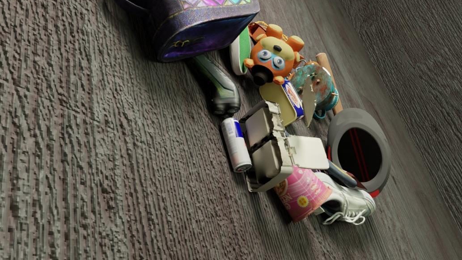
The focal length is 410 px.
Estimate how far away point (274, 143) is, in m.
0.66
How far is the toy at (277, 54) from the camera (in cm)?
93.5
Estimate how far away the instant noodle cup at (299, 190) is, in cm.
77.5
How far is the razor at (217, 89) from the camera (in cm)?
74.8
